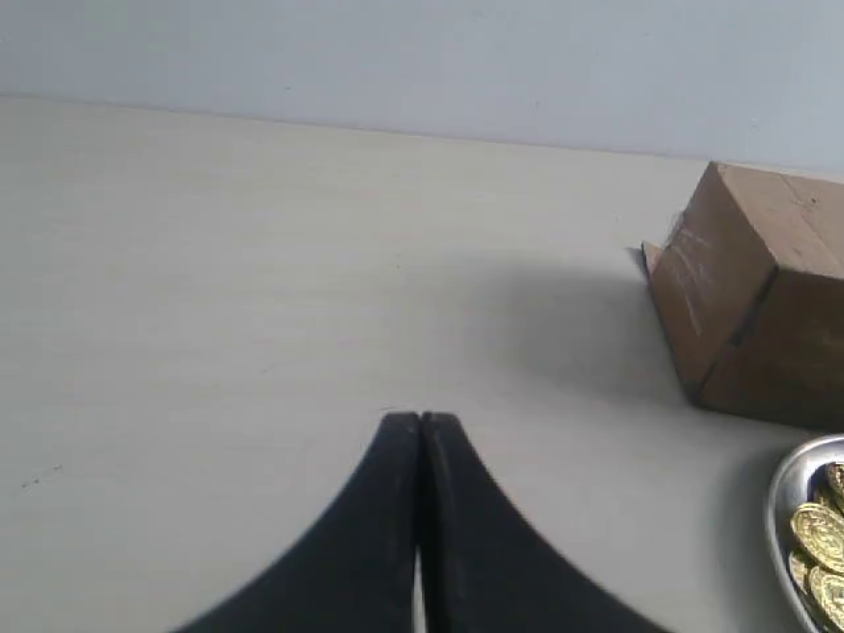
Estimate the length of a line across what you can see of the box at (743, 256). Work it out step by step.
Actual size: about 16.6 cm
Endpoints: (743, 168), (743, 416)
Apparent size = 416 - 168 = 248 px
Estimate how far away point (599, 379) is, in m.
0.411
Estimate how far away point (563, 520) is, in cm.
32.2
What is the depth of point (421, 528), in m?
0.099
